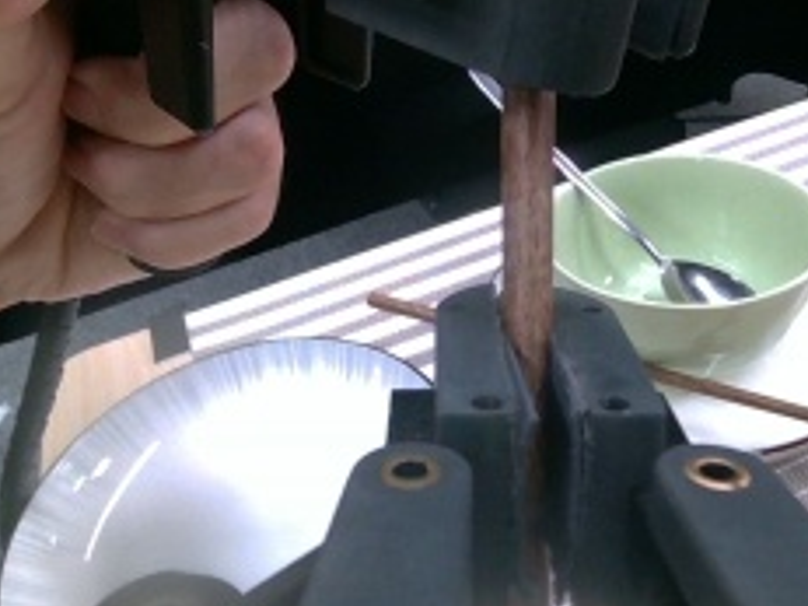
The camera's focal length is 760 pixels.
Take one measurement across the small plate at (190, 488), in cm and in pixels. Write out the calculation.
Real size ≈ 17.5 cm
Edge pixels: (2, 584), (418, 376)
Apparent size = √((418 − 2)² + (584 − 376)²) = 465 px
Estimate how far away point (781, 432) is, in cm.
32.0
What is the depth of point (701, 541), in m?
0.06
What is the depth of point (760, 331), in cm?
29.8
